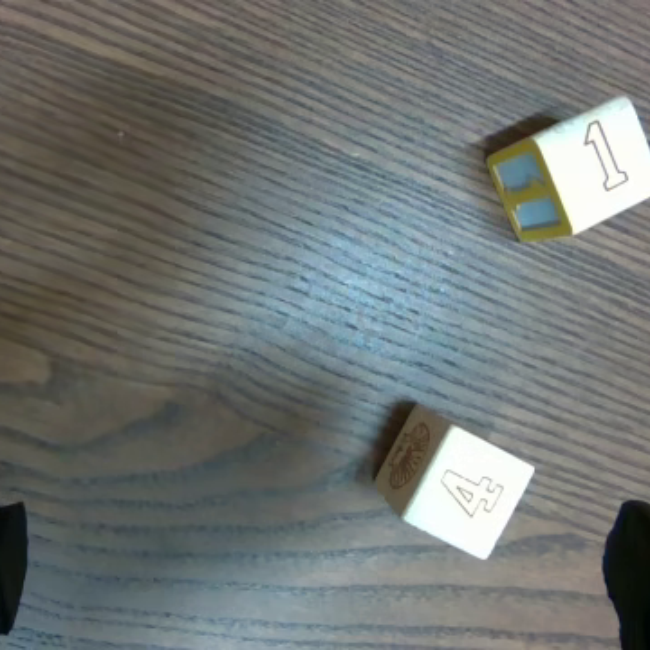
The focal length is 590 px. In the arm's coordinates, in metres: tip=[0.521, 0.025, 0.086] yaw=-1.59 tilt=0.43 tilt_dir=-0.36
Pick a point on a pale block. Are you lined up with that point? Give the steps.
Pale block: at (454, 481)
Going straight down, the gripper lands at: (246, 421)
Offset right in the picture ≈ 0.056 m
Offset up in the picture ≈ -0.012 m
Picture right, in the arm's axes = (cos(yaw), sin(yaw)) = (cos(-1.59), sin(-1.59)) = (-0.019, -1.000)
Picture up, in the arm's axes = (-sin(yaw), cos(yaw)) = (1.000, -0.019)
Move = offset right × picture right + offset up × picture up = 0.056 × (-0.019, -1.000) + (-0.012) × (1.000, -0.019) = (-0.013, -0.056) m
Goal = tip + move = (0.521, 0.025) + (-0.013, -0.056) = (0.508, -0.031) m
Length of the move = √((-0.013)² + (-0.056)²) = 0.057 m
Lined up (within 0.02 m)? 0.057 ≥ 0.02, so no
